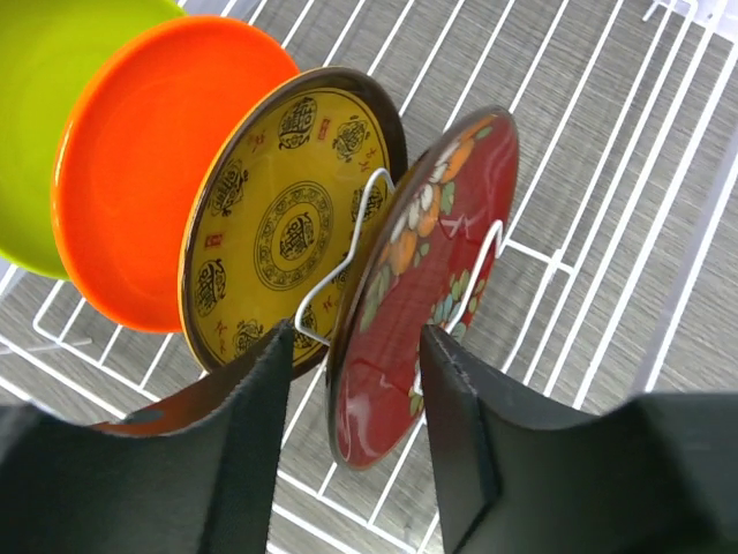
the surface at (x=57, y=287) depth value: 30 cm
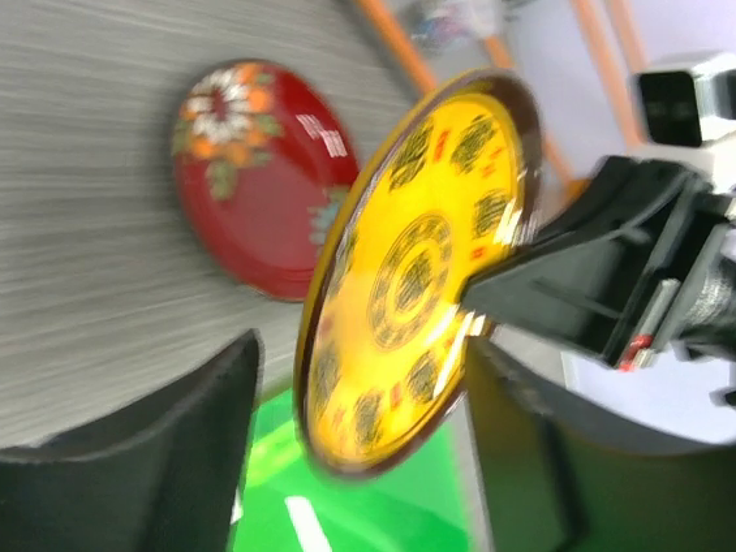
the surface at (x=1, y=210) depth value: 23 cm
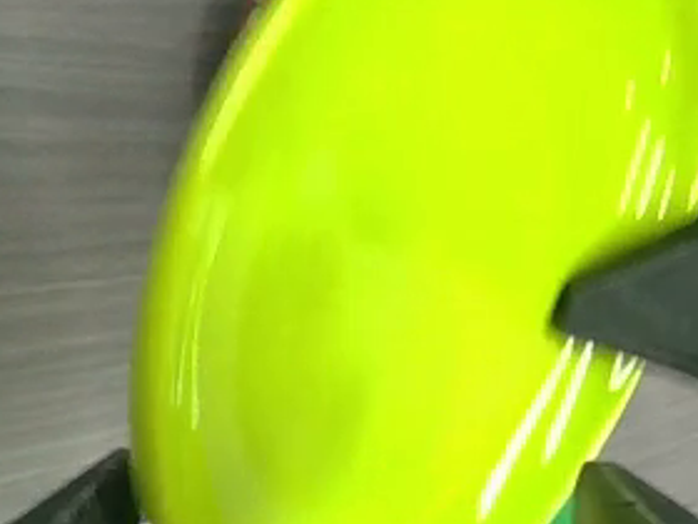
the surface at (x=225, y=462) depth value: 15 cm
